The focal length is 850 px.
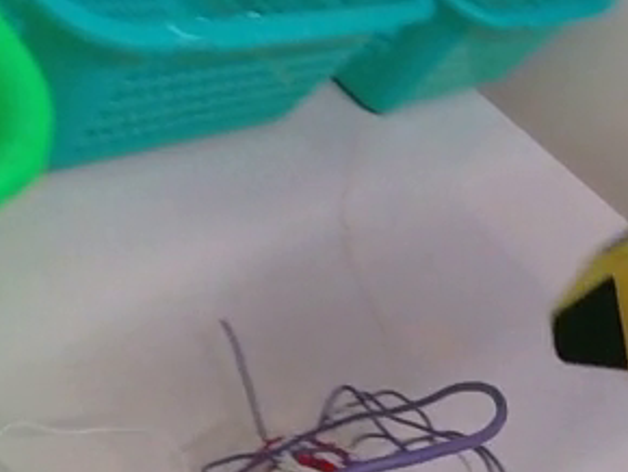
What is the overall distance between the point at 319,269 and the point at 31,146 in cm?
21.3

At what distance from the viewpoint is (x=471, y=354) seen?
1.500ft

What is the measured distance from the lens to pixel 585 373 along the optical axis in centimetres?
49.9

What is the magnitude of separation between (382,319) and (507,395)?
0.077 metres

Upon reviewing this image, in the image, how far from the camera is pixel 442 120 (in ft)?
2.096

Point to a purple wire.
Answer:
(373, 466)

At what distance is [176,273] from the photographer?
0.388 m

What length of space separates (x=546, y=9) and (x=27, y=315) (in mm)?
400

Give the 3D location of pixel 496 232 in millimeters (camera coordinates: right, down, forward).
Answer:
(116, -1, 563)

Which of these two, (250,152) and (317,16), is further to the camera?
(250,152)

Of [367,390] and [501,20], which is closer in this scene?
[367,390]

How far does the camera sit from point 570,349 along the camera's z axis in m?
0.250

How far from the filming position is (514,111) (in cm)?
77.5

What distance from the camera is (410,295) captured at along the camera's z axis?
467mm

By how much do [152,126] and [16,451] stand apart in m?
0.179

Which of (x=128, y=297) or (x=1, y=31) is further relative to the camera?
(x=128, y=297)

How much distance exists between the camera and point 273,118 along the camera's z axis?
20.01 inches

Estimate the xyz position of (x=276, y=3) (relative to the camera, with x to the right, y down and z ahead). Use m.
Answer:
(-0.024, -0.140, 0.527)
